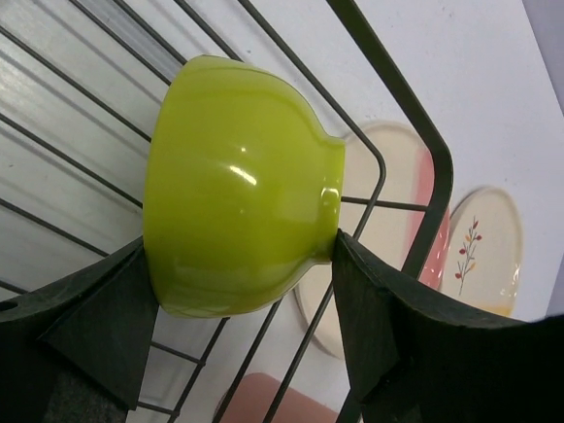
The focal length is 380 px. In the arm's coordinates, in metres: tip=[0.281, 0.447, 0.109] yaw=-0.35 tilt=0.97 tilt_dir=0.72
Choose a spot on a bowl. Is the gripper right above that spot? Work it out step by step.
Bowl: at (234, 205)
Going straight down, the gripper lands at: (247, 239)
Error right in the image ≈ -0.022 m
Error up in the image ≈ 0.016 m
Image right, in the arm's axes = (cos(yaw), sin(yaw)) = (cos(-0.35), sin(-0.35)) = (0.939, -0.343)
Image up, in the arm's axes = (-sin(yaw), cos(yaw)) = (0.343, 0.939)
Move = error right × image right + error up × image up = -0.022 × (0.939, -0.343) + 0.016 × (0.343, 0.939) = (-0.015, 0.023) m
Goal = tip + move = (0.281, 0.447) + (-0.015, 0.023) = (0.266, 0.470) m
Distance to move = √((-0.015)² + 0.023²) = 0.027 m
Lined up (within 0.02 m)? 0.027 ≥ 0.02, so no
